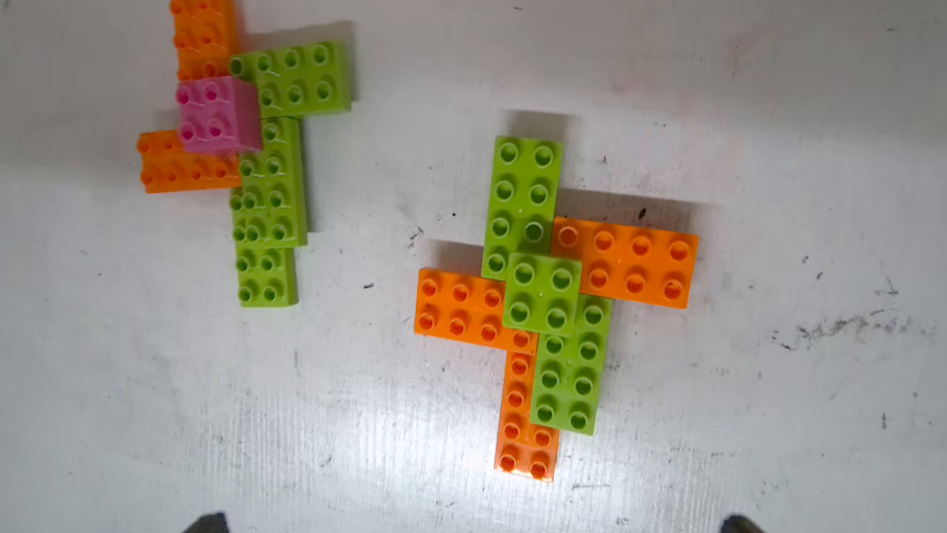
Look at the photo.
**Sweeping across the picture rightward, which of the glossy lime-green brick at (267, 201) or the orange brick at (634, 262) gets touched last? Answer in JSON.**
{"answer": "the orange brick"}

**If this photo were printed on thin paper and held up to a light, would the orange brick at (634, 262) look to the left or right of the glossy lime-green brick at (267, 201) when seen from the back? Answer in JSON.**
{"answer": "left"}

